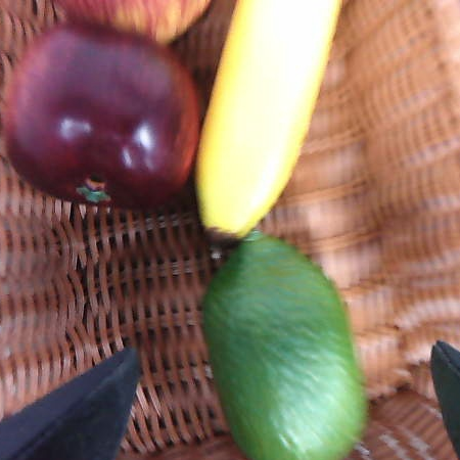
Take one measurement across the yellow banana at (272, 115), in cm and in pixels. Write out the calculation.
Real span ≈ 3.9 cm
Endpoints: (211, 100), (309, 125)
Span in pixels = √((309 - 211)² + (125 - 100)²) = 101 px
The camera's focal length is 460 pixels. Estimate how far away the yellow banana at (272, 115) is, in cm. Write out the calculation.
Depth = focal length × real span / span in pixels = 460 × 3.9 / 101 = 17.8 cm
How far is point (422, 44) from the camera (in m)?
0.179
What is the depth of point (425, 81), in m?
0.180
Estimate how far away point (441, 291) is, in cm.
18.5
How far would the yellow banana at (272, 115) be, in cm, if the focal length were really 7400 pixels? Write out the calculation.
Depth = focal length × real span / span in pixels = 7400 × 3.9 / 101 = 285.7 cm
